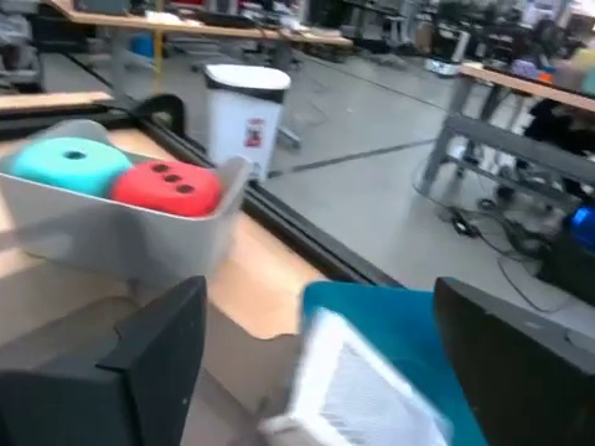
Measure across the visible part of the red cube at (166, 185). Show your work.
Actual size: about 8.3 cm
Edge pixels: (121, 175), (220, 197)
Size in pixels = sqrt((220 - 121)^2 + (197 - 175)^2) = 101 px
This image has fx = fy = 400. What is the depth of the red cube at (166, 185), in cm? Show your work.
Distance = focal length * actual size / size in pixels = 400 * 8.3 / 101 = 32.9 cm
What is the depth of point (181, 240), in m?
0.308
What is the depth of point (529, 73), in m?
2.096
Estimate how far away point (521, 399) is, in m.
0.074
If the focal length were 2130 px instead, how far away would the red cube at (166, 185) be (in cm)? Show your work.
Distance = focal length * actual size / size in pixels = 2130 * 8.3 / 101 = 175.0 cm
